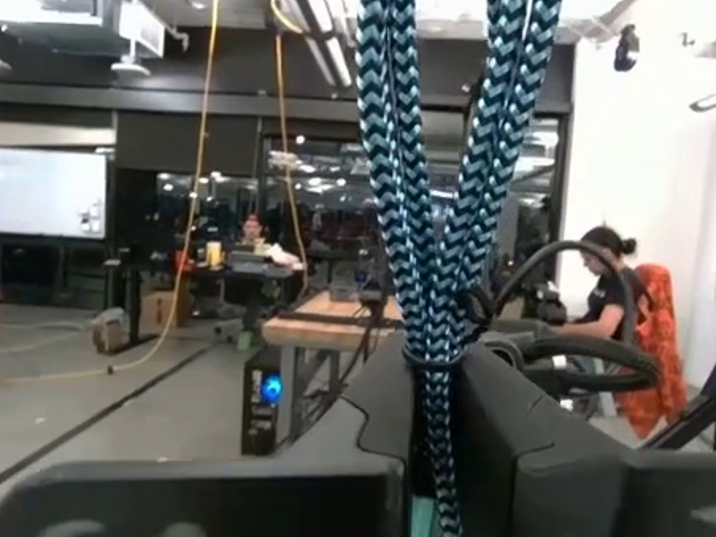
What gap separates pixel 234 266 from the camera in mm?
4050

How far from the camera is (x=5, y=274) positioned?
4791mm

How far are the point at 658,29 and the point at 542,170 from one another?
57.67 inches

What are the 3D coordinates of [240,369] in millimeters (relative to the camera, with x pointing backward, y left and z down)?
(-3863, 874, 751)

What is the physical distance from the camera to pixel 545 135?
4895mm

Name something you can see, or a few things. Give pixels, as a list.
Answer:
- teal-blue braided USB-C cable (411, 212)

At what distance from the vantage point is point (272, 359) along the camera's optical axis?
8.530 feet

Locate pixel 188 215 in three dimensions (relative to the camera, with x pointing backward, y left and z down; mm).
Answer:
(-4514, 1475, -463)

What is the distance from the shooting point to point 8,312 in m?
4.94

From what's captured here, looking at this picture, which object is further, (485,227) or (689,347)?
(689,347)

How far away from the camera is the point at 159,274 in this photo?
428.0 centimetres

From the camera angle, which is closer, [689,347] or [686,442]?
[686,442]

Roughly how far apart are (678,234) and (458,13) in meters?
2.62

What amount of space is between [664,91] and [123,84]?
467.9cm

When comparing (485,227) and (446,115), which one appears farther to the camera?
(446,115)

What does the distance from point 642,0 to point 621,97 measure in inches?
29.95

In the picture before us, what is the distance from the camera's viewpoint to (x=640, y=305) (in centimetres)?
226.5

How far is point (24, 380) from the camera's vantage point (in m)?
3.38
